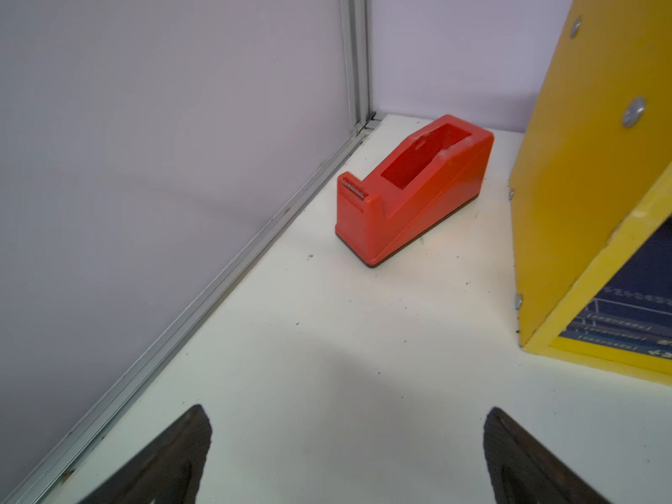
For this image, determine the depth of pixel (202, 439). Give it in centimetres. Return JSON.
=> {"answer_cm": 9.0}
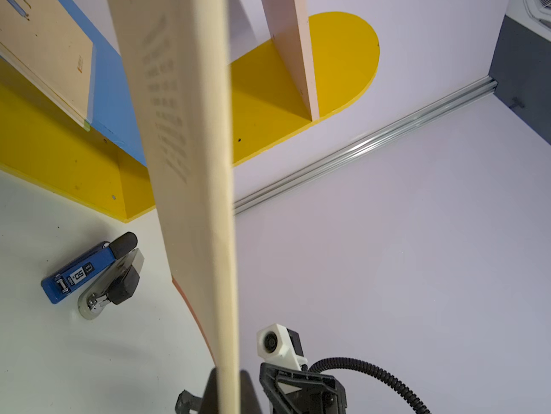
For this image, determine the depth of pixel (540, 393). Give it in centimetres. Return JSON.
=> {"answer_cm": 63.5}
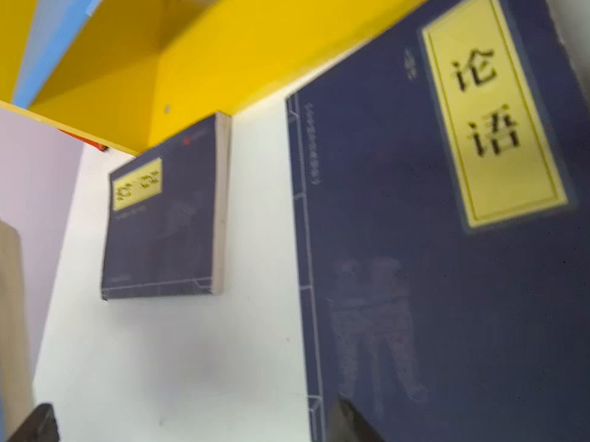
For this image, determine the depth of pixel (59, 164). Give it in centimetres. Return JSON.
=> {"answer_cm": 58.3}
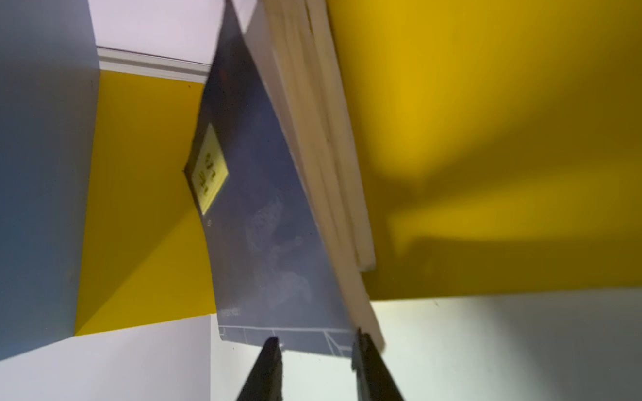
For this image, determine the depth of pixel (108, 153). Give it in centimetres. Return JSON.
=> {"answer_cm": 26.1}
